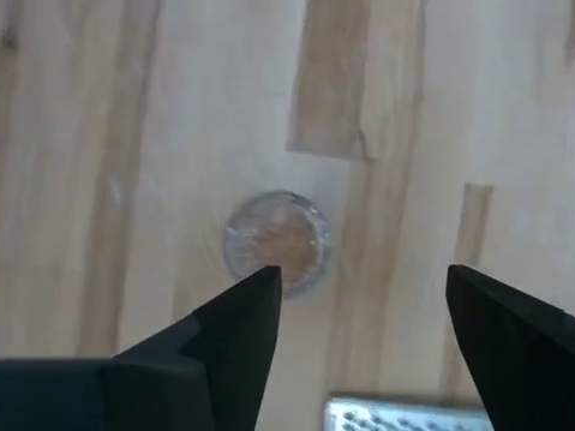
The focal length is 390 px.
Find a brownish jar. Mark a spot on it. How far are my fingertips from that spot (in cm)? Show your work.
Where the fingertips would meet: pixel (369, 286), depth ≈ 11.0 cm
Brownish jar: pixel (277, 243), depth ≈ 18.8 cm
Forward = object depth - fingertip depth = 18.8 - 11.0 = 7.8 cm
Right of the fingertips ≈ -3.7 cm
Down from the fingertips ≈ -0.7 cm
Total distance = √(forward² + right² + down²) = √(7.8² + (-3.7)² + (-0.7)²) = 8.7 cm
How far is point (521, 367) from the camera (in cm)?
7.3
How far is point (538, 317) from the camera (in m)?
0.073
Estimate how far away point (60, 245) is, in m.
0.183
